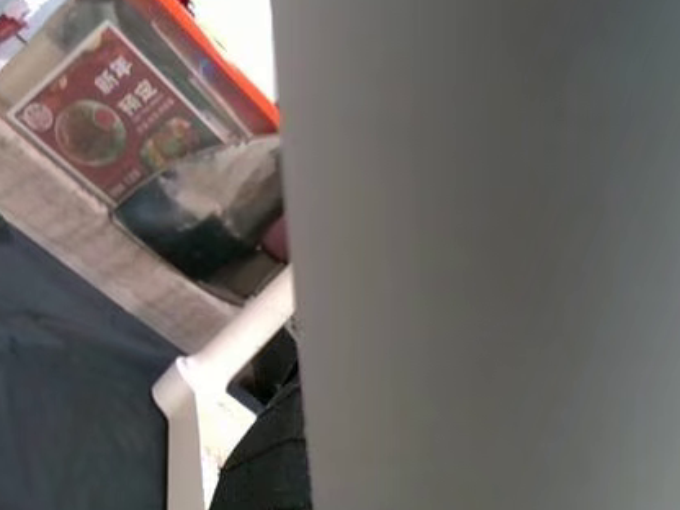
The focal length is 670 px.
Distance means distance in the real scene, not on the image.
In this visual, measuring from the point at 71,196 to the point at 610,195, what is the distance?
3.259 feet

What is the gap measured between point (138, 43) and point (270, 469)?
38.78 inches

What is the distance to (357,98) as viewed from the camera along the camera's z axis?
42mm

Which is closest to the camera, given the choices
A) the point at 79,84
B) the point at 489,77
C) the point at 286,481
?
the point at 489,77

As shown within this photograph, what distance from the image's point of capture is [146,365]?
2.109 ft

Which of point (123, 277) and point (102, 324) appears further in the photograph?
point (123, 277)

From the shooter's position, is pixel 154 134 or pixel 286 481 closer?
pixel 286 481

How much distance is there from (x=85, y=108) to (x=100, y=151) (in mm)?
60

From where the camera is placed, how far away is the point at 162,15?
96.8 cm

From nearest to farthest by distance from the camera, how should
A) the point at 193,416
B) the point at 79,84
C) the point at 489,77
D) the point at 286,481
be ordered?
the point at 489,77
the point at 286,481
the point at 193,416
the point at 79,84

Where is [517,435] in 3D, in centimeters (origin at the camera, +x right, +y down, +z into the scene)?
(1.2, 1.2, 4.3)

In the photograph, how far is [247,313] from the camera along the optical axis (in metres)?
0.60

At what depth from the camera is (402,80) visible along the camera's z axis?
0.04m

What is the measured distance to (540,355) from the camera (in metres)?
0.04

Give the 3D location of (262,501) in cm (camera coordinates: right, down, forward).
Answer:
(-0.8, 2.6, 7.0)

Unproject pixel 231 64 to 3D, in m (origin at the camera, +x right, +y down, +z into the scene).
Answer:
(-0.157, -0.278, 1.003)

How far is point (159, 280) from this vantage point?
1017 millimetres

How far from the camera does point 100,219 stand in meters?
0.97

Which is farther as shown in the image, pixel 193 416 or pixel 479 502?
pixel 193 416

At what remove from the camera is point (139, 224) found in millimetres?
987

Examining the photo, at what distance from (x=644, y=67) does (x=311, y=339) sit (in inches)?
1.24

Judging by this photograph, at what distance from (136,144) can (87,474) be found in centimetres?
64.4

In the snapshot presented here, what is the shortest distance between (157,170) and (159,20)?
0.21 metres
